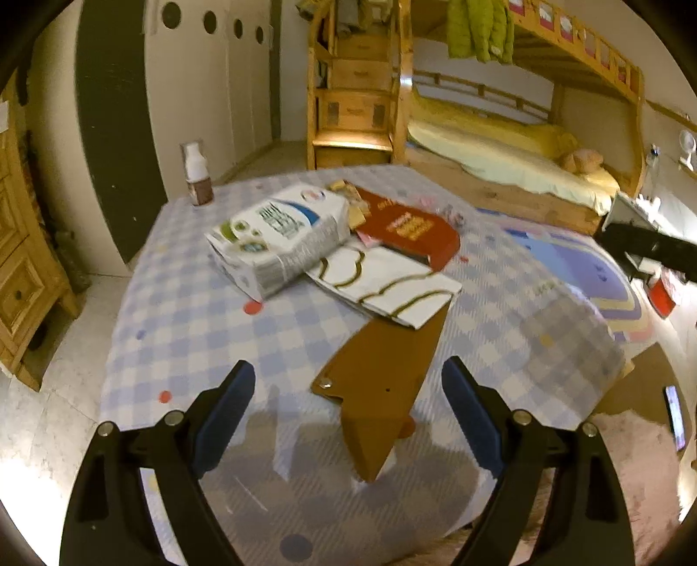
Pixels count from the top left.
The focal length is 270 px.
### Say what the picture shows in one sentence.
A gripper is held over a checked tablecloth with packages and a small bottle on it, in a room with a wooden bunk bed.

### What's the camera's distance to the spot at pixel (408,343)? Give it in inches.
Approximately 5.8 inches.

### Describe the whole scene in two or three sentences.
A table with a blue and white checked cloth holds a white package, a red packet, a white piece with wavy brown lines, a flat brown pointed piece and a small bottle with a white top. Two dark gripper fingers reach in from the bottom of the view. Behind the table are a wooden bunk bed with drawers built into its steps, pale doors with round holes and a tiled floor.

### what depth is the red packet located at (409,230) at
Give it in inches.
Approximately 9.3 inches.

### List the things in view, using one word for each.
table, tablecloth, package, packet, bottle, bed, drawers, jacket, pillow, phone, gripper

